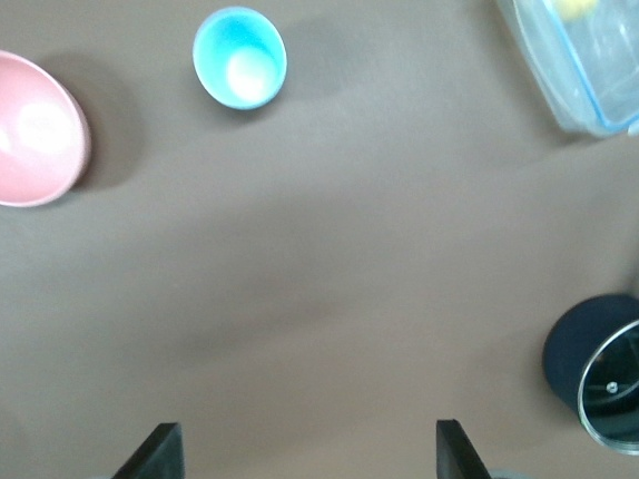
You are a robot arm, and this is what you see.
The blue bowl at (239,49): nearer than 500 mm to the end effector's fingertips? Yes
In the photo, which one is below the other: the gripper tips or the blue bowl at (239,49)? The gripper tips
